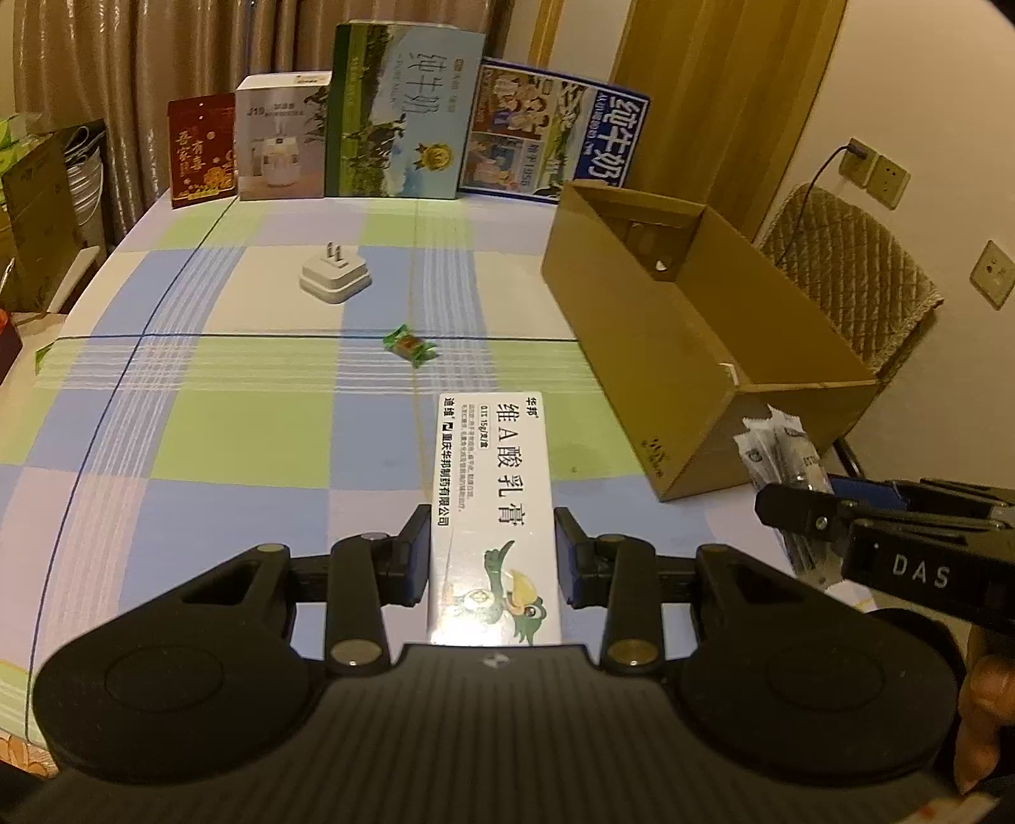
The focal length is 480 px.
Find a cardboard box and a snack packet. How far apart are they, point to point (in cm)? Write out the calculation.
Cardboard box: pixel (692, 333), depth ~ 30.8 cm
Snack packet: pixel (410, 347), depth ~ 42.6 cm
Gap in the image plane ~ 21.4 cm
Depth gap = 42.6 - 30.8 = 11.8 cm
Total distance = sqrt(gap in the image plane**2 + depth gap**2) = sqrt(21.4**2 + 11.8**2) = 24.4 cm
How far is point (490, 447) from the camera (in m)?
0.156
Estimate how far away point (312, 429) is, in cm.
35.3
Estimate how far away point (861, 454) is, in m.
0.747
